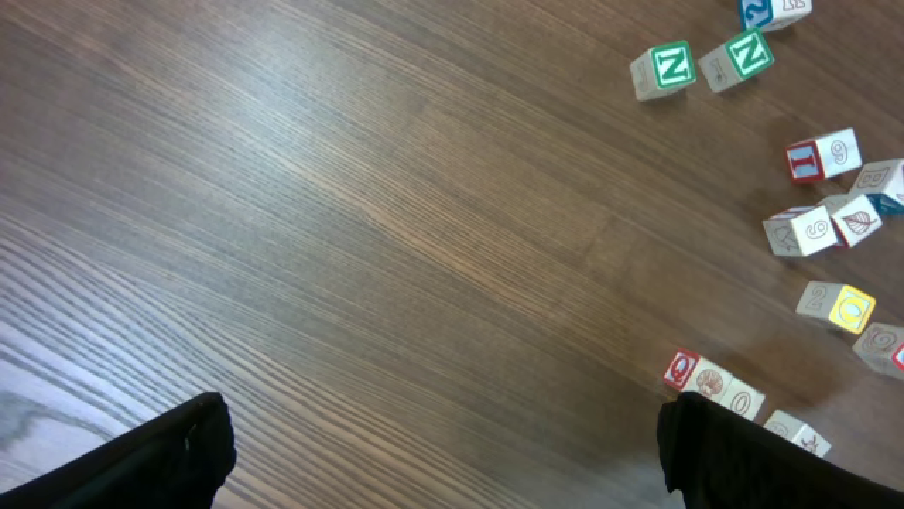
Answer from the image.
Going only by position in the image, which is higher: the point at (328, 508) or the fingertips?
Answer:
the fingertips
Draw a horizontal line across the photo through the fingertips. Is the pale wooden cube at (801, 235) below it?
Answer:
no
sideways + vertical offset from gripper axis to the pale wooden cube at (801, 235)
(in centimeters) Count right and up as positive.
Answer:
[25.7, -6.2]
